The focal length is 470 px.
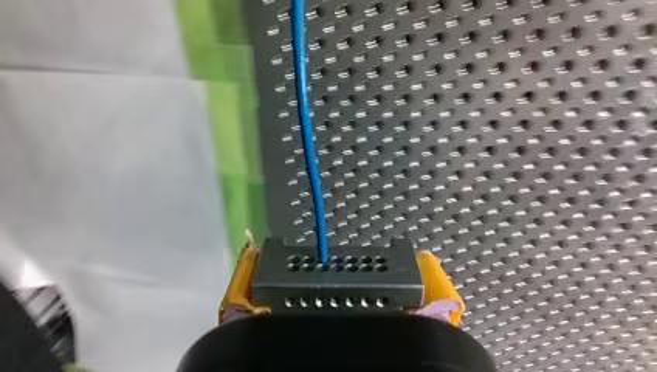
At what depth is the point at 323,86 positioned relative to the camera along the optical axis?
1.106 ft

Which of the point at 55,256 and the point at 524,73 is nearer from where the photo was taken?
the point at 524,73

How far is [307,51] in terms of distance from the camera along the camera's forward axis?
12.84 inches

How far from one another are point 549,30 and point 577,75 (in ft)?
0.114

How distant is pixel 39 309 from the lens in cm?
60.7

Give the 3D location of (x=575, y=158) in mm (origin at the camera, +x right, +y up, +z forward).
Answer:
(170, 28, 325)

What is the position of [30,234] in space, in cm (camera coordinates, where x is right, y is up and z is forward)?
(-34.5, -4.1, 53.9)

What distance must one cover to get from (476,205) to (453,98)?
0.089m

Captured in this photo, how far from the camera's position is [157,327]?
55.7cm

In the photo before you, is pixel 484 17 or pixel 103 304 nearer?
pixel 484 17

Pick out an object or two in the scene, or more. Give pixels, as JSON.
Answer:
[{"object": "dark connector", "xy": [337, 276]}]

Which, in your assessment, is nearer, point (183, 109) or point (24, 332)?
point (183, 109)

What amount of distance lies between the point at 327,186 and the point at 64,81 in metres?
0.236

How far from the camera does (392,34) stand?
1.009 feet

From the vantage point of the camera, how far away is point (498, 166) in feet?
1.121

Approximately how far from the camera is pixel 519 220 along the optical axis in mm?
361

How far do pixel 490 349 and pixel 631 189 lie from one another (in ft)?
0.641

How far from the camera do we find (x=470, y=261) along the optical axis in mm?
393
